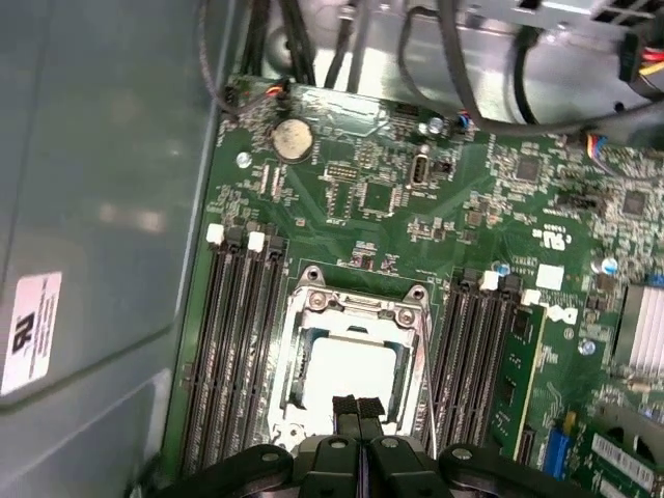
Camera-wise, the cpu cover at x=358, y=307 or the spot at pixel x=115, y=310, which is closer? the spot at pixel x=115, y=310
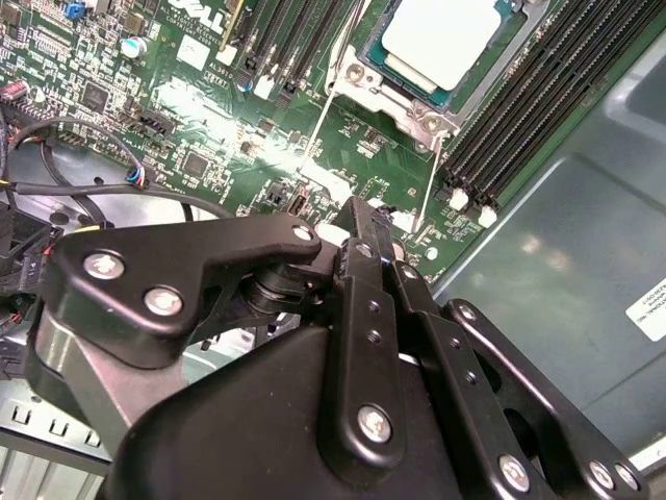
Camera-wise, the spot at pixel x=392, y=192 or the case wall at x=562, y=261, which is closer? the case wall at x=562, y=261
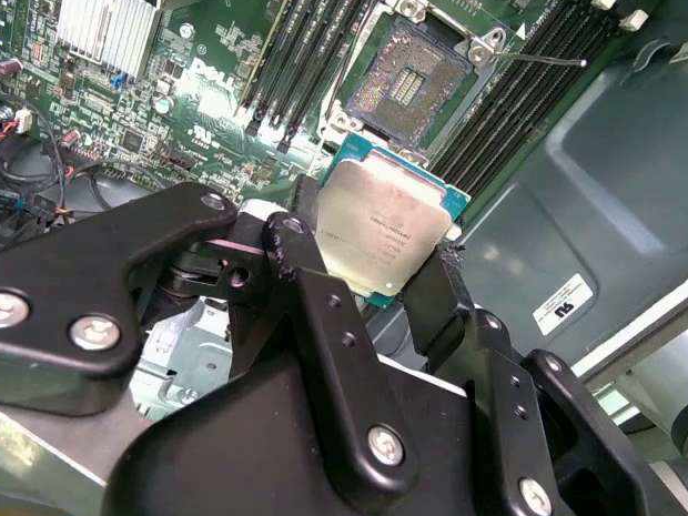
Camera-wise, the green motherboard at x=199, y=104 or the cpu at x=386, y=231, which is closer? the cpu
